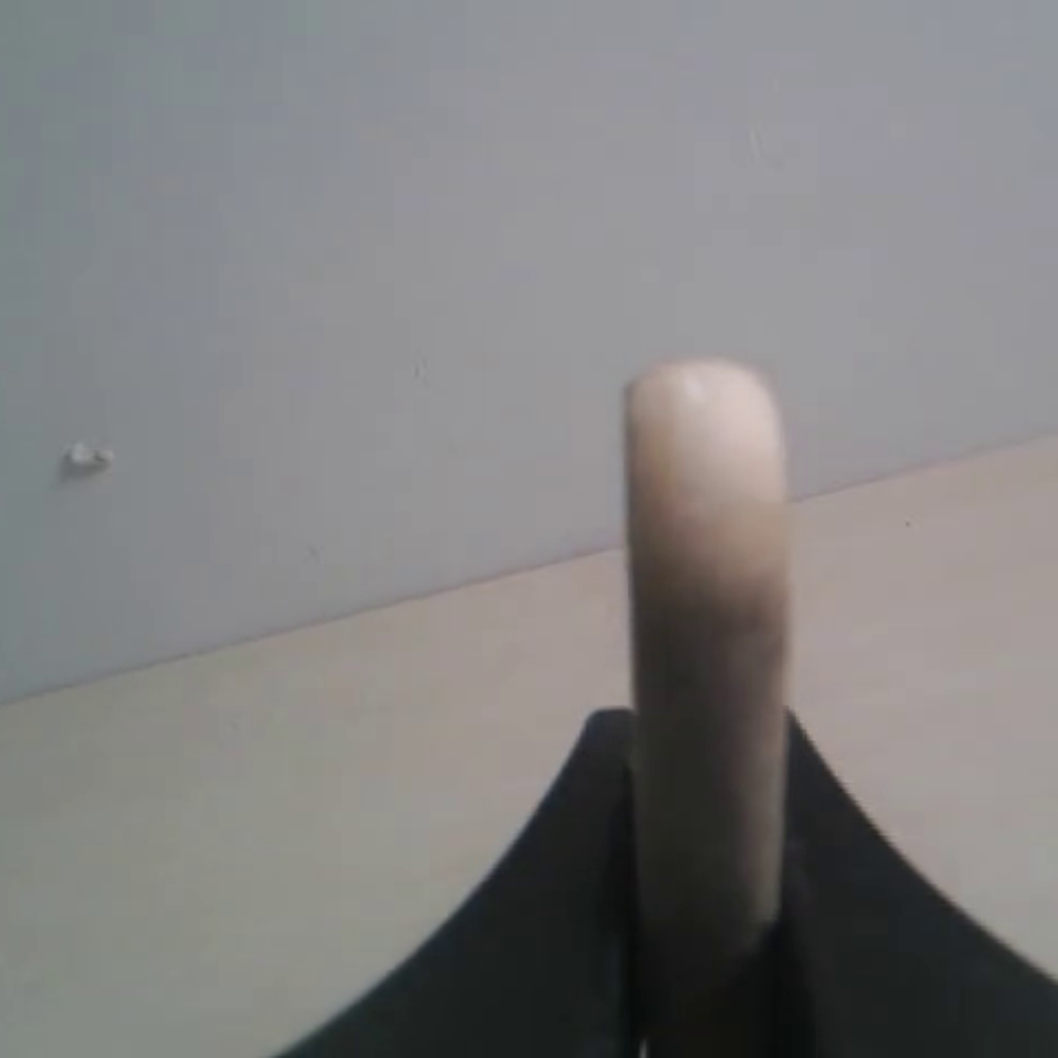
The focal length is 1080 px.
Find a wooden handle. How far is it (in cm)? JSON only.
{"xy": [708, 508], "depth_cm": 7.3}
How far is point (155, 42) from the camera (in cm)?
44.4
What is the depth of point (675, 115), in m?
0.467
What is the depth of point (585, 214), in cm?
48.8
